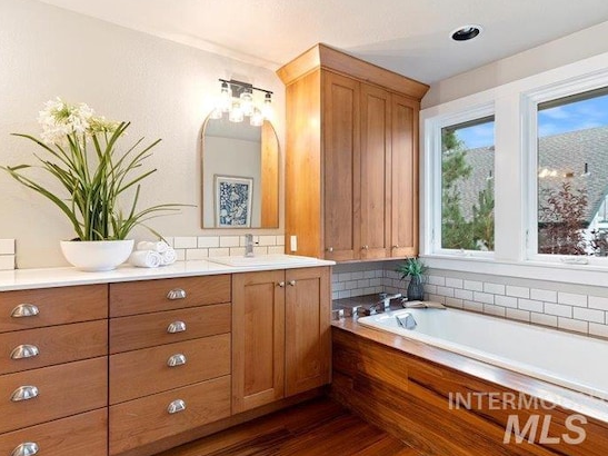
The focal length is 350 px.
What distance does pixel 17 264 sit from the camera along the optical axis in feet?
5.92

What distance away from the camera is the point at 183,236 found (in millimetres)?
2314

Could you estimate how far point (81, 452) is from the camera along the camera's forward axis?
1503mm

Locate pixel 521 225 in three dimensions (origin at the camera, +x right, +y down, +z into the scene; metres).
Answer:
(1.54, -0.02, 2.47)

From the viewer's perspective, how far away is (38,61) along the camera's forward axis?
1864 millimetres

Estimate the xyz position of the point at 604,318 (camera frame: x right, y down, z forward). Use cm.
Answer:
(179, 54, 210)

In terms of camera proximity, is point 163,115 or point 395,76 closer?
point 163,115

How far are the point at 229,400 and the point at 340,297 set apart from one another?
1.44m

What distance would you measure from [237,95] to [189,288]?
1491mm

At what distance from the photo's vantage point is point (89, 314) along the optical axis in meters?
1.52

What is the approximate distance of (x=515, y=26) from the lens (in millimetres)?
2141

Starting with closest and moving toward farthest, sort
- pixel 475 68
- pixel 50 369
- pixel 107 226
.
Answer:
pixel 50 369 < pixel 107 226 < pixel 475 68

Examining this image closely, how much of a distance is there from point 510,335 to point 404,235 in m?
1.06

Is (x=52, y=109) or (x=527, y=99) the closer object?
(x=52, y=109)

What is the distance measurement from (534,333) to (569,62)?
5.72ft

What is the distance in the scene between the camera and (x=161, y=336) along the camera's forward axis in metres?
1.70

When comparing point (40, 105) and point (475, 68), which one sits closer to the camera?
point (40, 105)

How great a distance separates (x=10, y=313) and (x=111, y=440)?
0.73 m

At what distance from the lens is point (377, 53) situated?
8.16ft

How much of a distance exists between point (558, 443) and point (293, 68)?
2.60 metres

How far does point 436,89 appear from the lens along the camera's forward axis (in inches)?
118

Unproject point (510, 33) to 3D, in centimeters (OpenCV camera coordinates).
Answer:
(132, -124, 223)

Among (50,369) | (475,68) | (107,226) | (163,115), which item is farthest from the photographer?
(475,68)
